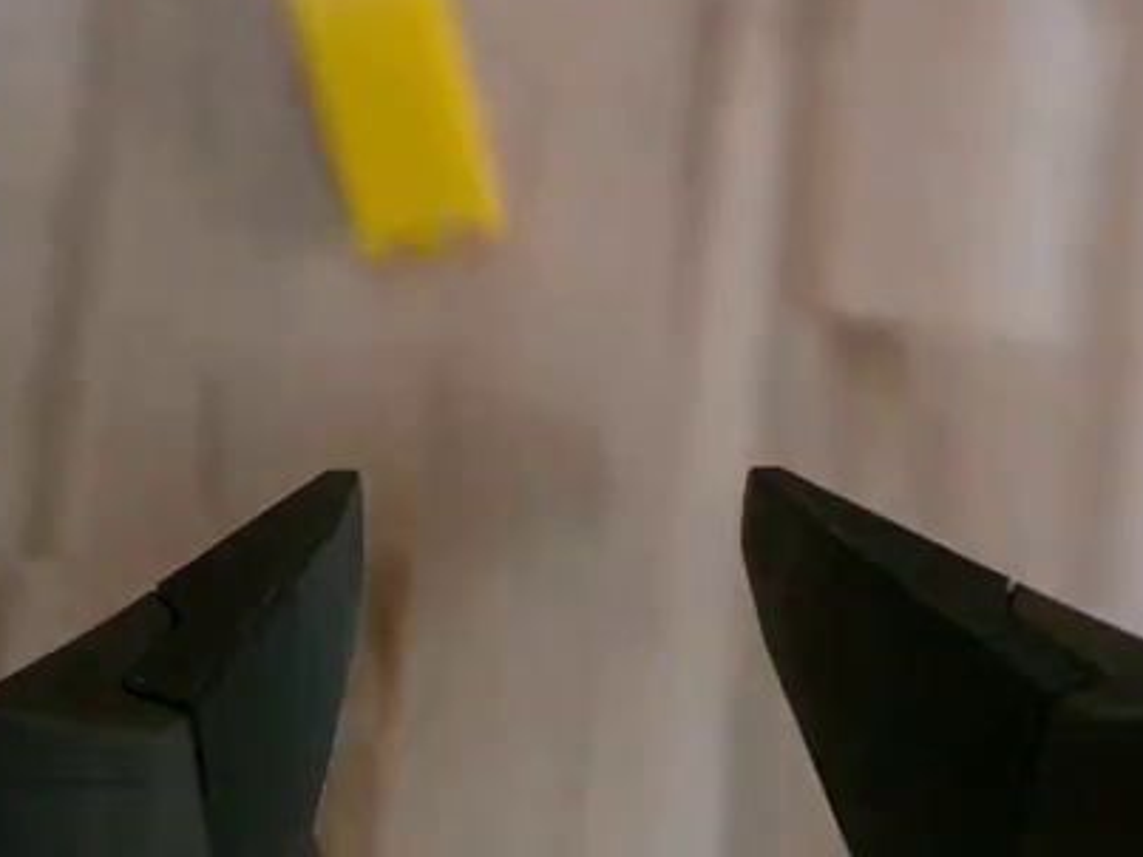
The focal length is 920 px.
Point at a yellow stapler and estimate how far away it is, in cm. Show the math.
Position in the image: (381, 89)
Endpoints: (310, 104), (468, 58)
Size in the image = sqrt((468 - 310)^2 + (104 - 58)^2) = 165 px
Actual size ≈ 1.9 cm
Depth = focal length * actual size / size in the image = 920 * 1.9 / 165 = 10.6 cm
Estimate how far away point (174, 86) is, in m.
0.12
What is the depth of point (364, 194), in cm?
10.8
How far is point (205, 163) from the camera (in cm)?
12.2
